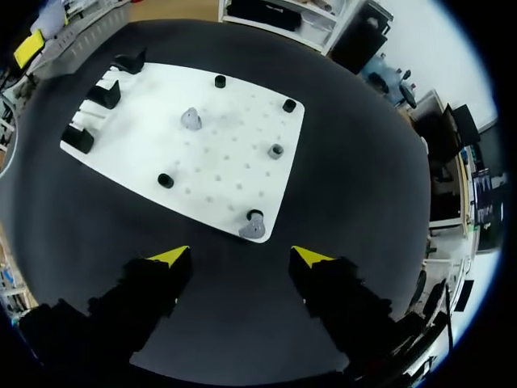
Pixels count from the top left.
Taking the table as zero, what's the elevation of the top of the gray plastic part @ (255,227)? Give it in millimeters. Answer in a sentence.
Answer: Its top is 38 mm up.
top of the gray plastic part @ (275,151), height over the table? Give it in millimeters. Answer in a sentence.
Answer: It reaches 16 mm.
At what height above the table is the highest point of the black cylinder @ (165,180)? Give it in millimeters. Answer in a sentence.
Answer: It reaches 17 mm.
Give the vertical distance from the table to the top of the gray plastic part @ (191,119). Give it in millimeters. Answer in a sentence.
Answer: It reaches 39 mm.
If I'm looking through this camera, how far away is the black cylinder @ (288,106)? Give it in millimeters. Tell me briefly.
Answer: Depth: 163 mm.
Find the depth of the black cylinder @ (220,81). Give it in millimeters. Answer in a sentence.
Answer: That's 156 mm.
